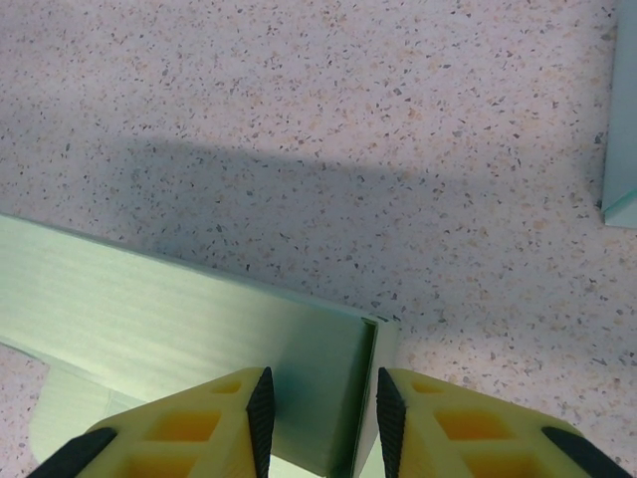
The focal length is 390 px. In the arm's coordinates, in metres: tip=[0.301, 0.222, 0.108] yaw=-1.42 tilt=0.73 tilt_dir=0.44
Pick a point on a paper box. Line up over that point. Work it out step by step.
Paper box: pixel (131, 328)
Going straight down, the gripper lands at: (325, 387)
Gap right in the image ≈ -0.053 m
Gap up in the image ≈ 0.014 m
Image right, in the arm's axes = (cos(yaw), sin(yaw)) = (cos(-1.42), sin(-1.42)) = (0.150, -0.989)
Image up, in the arm's axes = (-sin(yaw), cos(yaw)) = (0.989, 0.150)
Move = gap right × image right + gap up × image up = -0.053 × (0.150, -0.989) + 0.014 × (0.989, 0.150) = (0.006, 0.055) m
Target = tip + move = (0.301, 0.222) + (0.006, 0.055) = (0.307, 0.277) m
Length of the move = √(0.006² + 0.055²) = 0.055 m
Lined up to begin with (within 0.02 m)? 0.055 ≥ 0.02, so no
